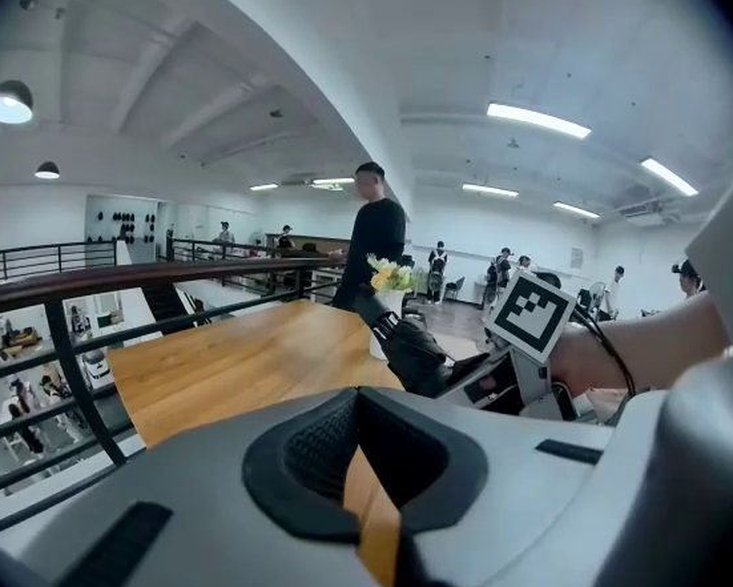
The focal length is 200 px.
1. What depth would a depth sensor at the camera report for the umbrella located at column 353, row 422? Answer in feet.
No umbrella visible
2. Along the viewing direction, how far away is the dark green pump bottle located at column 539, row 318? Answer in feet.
Not visible
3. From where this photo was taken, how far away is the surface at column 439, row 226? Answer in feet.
18.1 ft
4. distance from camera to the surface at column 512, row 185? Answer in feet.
13.7 ft
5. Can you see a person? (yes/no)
Yes
